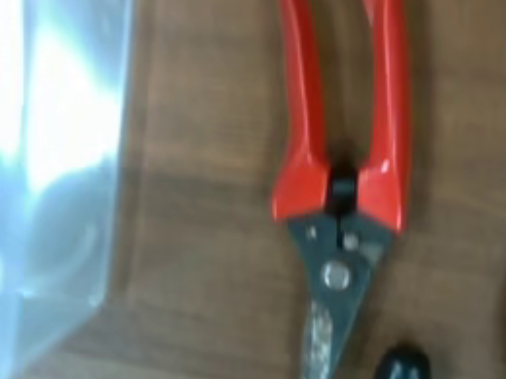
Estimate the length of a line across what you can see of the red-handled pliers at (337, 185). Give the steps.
Actual size ≈ 4.8 cm
Opposite edges: (275, 185), (405, 187)
Size in the image = √((405 - 275)² + (187 - 185)²) = 130 px
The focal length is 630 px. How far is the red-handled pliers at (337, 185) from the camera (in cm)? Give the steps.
Distance from the camera = focal length · actual size / size in the image = 630 · 4.8 / 130 = 23.3 cm
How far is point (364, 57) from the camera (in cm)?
24.2
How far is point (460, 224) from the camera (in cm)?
24.6
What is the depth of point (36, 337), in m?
0.26
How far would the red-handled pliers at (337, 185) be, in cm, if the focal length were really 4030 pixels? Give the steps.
Distance from the camera = focal length · actual size / size in the image = 4030 · 4.8 / 130 = 148.8 cm
